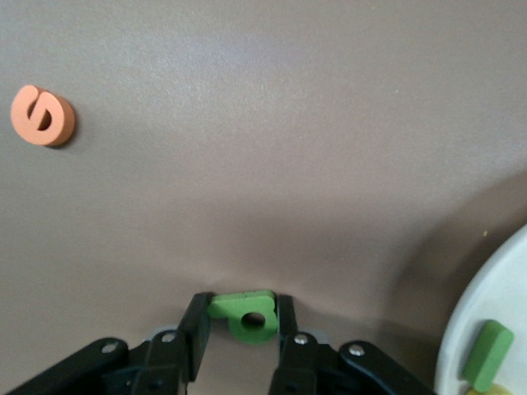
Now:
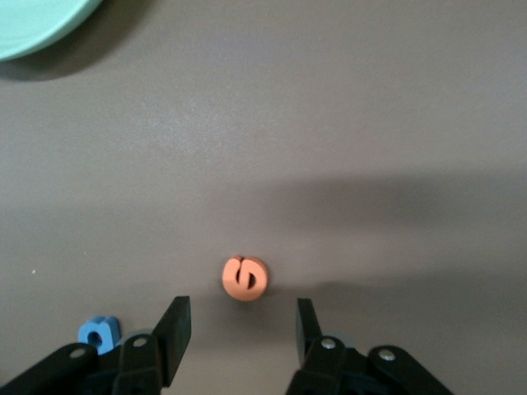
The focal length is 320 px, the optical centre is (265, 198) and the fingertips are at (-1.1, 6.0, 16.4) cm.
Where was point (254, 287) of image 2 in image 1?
[47, 130]
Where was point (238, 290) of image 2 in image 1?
[26, 127]
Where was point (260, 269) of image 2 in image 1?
[60, 109]
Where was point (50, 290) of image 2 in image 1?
out of view
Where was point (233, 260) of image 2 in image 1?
[30, 87]
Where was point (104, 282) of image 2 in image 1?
out of view
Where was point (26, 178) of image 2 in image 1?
out of view
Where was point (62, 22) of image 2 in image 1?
out of view
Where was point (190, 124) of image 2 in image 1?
out of view
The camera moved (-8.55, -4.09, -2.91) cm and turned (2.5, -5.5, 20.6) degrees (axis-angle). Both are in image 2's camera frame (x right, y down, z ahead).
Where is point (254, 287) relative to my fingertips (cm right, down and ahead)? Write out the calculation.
Match in image 1: (47, 130)
Lens distortion: small
Without the rotation = (47, 130) rotated by (-2.5, 5.5, -20.6) degrees = (83, 218)
Disparity in x = 83 − 254 = -171 px
Pixels from centre = 83 − 265 = -182 px
Depth = (focal length × move right − pixels from centre × move ahead) ÷ disparity = (320 × (-8.55) − (-182) × (-2.91)) ÷ (-171) = (-2736 − 529.62) ÷ (-171) = -3265.62 ÷ (-171) = 19.1 cm
Right of the camera = (x − centre x) × depth ÷ focal length = (254 − 265) × 19.1 ÷ 320 = -0.7 cm
Down from the camera = (y − centre y) × depth ÷ focal length = (287 − 198) × 19.1 ÷ 320 = 5.3 cm
Offset = (right, down, depth) − fingertips = (-0.7, 5.3, 19.1) − (-1.1, 6.0, 16.4) = (0.4, -0.7, 2.7) cm
Is that point where the fingertips would close? no
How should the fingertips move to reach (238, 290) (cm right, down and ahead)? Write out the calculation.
Match in image 1: (26, 127)
Lens distortion: small
Without the rotation = (26, 127) rotated by (-2.5, 5.5, -20.6) degrees = (64, 222)
Disparity in x = 64 − 238 = -174 px
Pixels from centre = 64 − 265 = -201 px
Depth = (focal length × move right − pixels from centre × move ahead) ÷ disparity = (320 × (-8.55) − (-201) × (-2.91)) ÷ (-174) = (-2736 − 584.91) ÷ (-174) = -3320.91 ÷ (-174) = 19.1 cm
Right of the camera = (x − centre x) × depth ÷ focal length = (238 − 265) × 19.1 ÷ 320 = -1.6 cm
Down from the camera = (y − centre y) × depth ÷ focal length = (290 − 198) × 19.1 ÷ 320 = 5.5 cm
Offset = (right, down, depth) − fingertips = (-1.6, 5.5, 19.1) − (-1.1, 6.0, 16.4) = (-0.5, -0.5, 2.7) cm
Is that point where the fingertips would close? no
